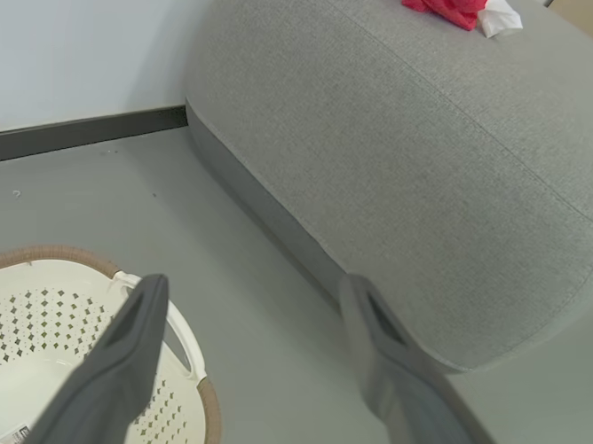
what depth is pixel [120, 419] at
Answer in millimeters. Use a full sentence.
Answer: From the viewpoint of this photo, pixel [120, 419] is 73 millimeters away.
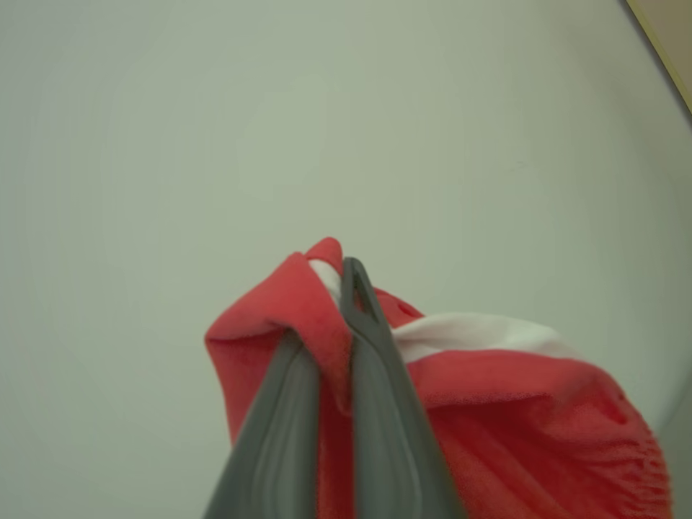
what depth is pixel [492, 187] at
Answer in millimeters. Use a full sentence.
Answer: From the viewpoint of this photo, pixel [492, 187] is 580 millimeters away.
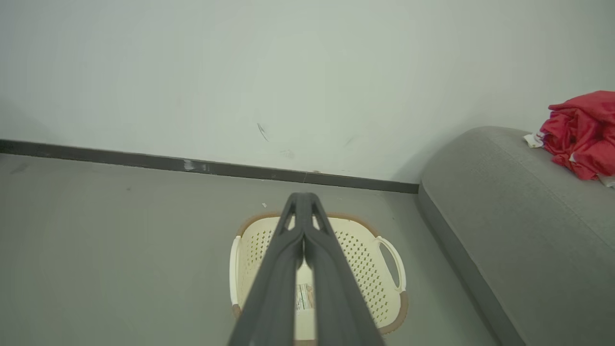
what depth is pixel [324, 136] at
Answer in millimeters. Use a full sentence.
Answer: From the viewpoint of this photo, pixel [324, 136] is 666 millimeters away.
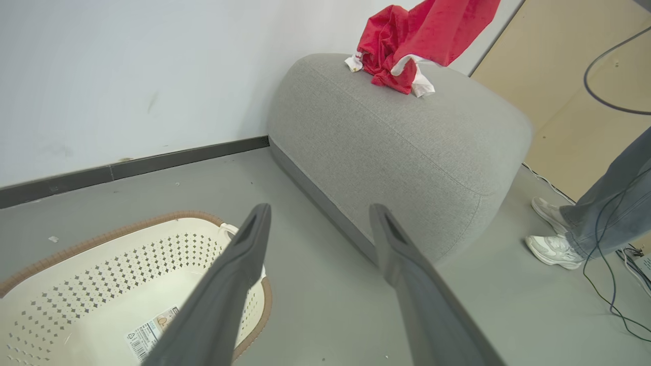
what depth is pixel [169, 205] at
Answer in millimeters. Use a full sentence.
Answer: From the viewpoint of this photo, pixel [169, 205] is 555 millimeters away.
